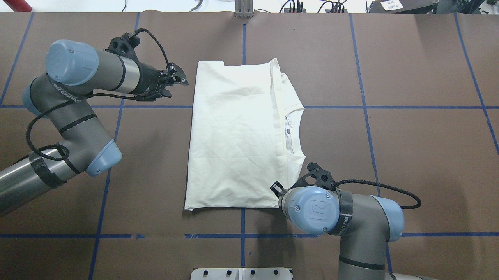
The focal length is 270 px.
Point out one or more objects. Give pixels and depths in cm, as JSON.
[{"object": "aluminium frame post", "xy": [243, 9], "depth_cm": 99.2}, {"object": "black power adapter box", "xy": [376, 6], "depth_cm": 112.2}, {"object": "red water bottle", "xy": [16, 6], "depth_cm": 112.3}]
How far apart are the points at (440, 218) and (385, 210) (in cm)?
46.6
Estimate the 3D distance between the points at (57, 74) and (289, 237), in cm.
65.2
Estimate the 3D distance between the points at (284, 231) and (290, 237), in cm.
2.3
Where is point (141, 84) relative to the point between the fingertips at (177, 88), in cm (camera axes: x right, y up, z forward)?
-3.7, -2.1, -16.3
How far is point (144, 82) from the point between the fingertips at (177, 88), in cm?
17.0
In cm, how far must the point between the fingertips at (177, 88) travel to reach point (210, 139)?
18.3
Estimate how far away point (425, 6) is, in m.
1.109
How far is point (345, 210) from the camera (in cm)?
45.8
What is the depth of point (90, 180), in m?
0.807
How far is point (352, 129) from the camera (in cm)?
87.4
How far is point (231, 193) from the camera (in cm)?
78.6
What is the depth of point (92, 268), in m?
0.721
